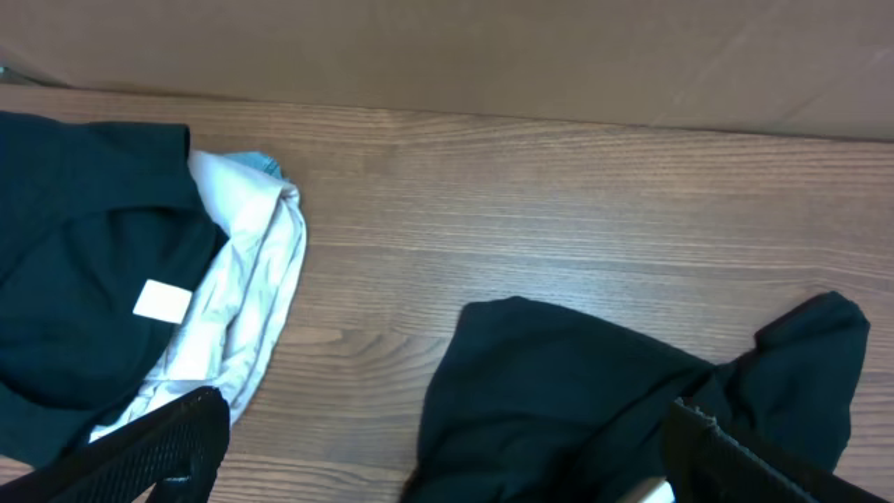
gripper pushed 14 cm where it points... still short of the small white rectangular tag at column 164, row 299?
Yes.
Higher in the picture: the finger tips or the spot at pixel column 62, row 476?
In the picture, the finger tips appear higher than the spot at pixel column 62, row 476.
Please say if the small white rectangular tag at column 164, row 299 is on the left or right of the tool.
The small white rectangular tag at column 164, row 299? left.
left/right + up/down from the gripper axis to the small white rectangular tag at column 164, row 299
Move 21.6 cm to the left and 11.1 cm down.
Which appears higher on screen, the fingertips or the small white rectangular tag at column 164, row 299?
In the image, the small white rectangular tag at column 164, row 299 appears higher than the fingertips.
